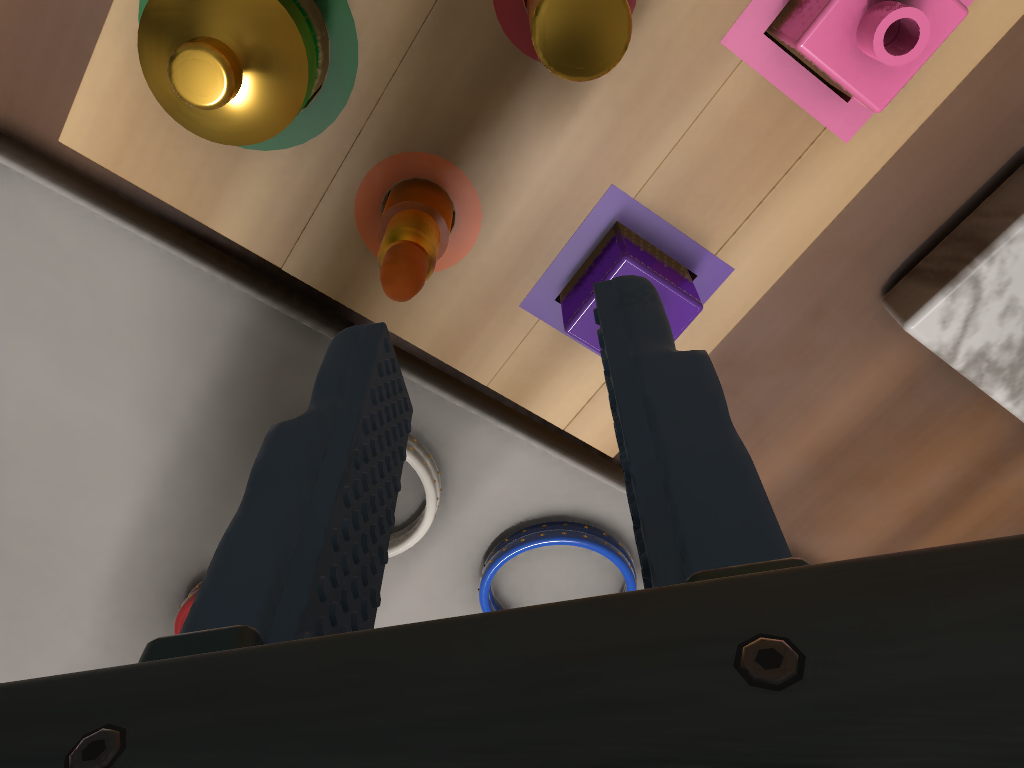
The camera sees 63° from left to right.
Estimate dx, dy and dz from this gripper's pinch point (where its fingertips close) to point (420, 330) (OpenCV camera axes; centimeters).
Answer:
(-2.7, -1.1, 11.5)

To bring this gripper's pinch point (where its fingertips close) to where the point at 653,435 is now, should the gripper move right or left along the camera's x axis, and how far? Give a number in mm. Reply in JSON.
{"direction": "right", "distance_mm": 20}

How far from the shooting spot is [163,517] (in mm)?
338

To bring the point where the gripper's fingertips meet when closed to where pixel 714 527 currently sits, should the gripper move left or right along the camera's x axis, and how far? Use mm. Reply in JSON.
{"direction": "right", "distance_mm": 24}

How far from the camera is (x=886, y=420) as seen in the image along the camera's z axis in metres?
0.32

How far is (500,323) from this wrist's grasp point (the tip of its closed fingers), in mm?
115

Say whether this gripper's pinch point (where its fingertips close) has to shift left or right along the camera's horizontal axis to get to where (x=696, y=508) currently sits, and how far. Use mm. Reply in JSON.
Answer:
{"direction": "right", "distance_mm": 22}

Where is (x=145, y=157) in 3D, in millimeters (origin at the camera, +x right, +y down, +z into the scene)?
(-105, -65, 238)

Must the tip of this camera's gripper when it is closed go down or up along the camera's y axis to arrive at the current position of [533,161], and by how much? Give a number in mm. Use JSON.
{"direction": "up", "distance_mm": 58}

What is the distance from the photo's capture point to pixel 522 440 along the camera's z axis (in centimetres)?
31.9

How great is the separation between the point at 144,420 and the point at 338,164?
0.14 m

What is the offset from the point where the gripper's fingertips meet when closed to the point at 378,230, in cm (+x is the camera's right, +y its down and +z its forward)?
(-3.5, -3.6, 7.9)

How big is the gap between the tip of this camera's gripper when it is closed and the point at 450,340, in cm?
11.9

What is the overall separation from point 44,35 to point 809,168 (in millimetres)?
229

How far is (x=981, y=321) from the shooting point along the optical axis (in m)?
0.27

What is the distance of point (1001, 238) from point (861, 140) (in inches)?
2.36

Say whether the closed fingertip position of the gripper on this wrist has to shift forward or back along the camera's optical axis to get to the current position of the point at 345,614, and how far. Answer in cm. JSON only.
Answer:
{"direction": "back", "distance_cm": 5.0}

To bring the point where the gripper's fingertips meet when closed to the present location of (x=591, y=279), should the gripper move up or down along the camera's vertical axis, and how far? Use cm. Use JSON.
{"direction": "up", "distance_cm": 2.4}

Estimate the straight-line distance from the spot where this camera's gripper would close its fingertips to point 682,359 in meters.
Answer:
0.04

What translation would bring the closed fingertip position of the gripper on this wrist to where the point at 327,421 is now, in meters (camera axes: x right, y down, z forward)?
(-0.025, 0.012, -0.031)
